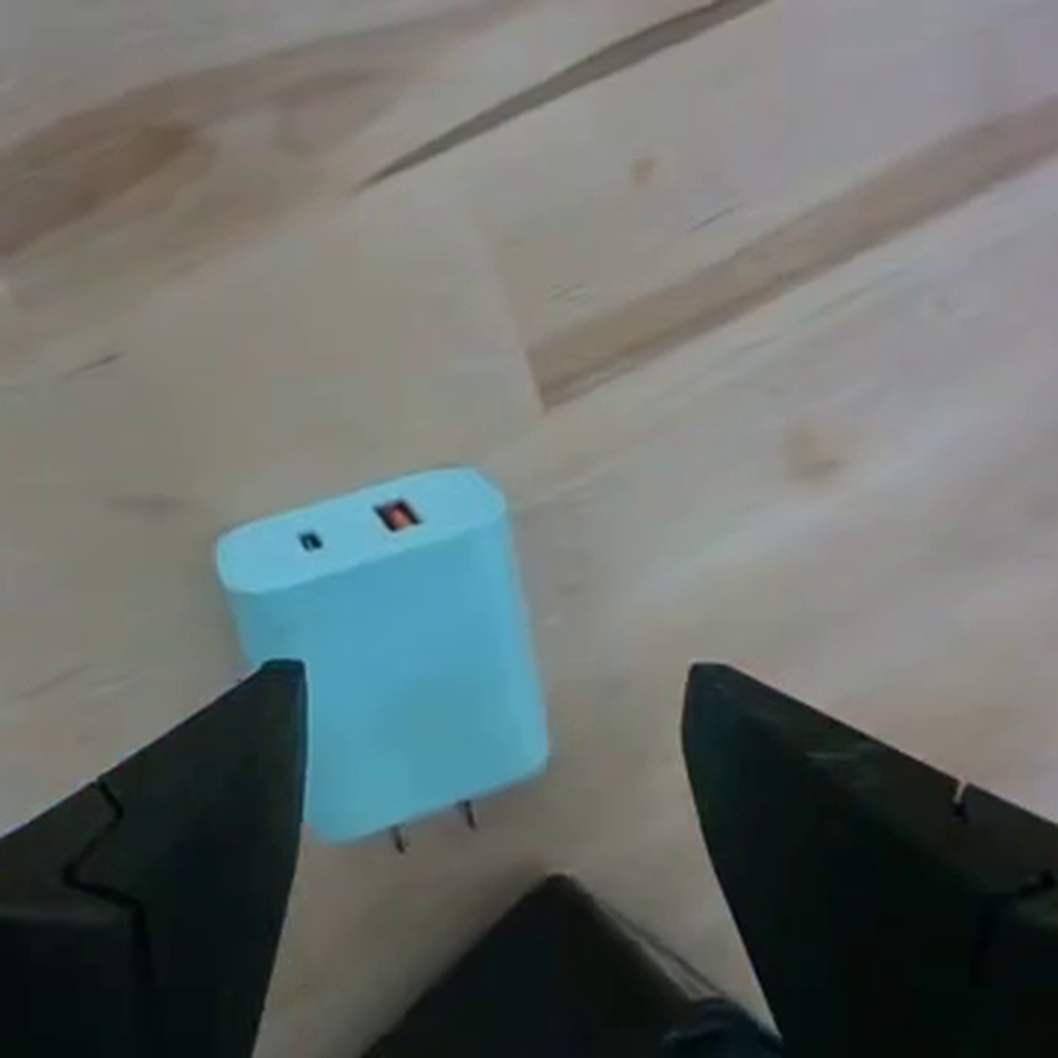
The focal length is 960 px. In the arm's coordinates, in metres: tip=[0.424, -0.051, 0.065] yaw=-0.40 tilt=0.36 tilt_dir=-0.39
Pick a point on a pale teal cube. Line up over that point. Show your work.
Pale teal cube: pixel (380, 662)
Spot straight below the gripper: (402, 594)
Gap right in the picture ≈ -0.003 m
Gap up in the picture ≈ -0.010 m
Picture right, in the arm's axes = (cos(yaw), sin(yaw)) = (cos(-0.40), sin(-0.40)) = (0.921, -0.389)
Picture up, in the arm's axes = (-sin(yaw), cos(yaw)) = (0.389, 0.921)
Move = gap right × picture right + gap up × picture up = -0.003 × (0.921, -0.389) + (-0.010) × (0.389, 0.921) = (-0.007, -0.008) m
Target = tip + move = (0.424, -0.051) + (-0.007, -0.008) = (0.417, -0.059) m
Length of the move = √((-0.007)² + (-0.008)²) = 0.011 m
Lined up to begin with (within 0.02 m)? 0.011 < 0.02, so yes
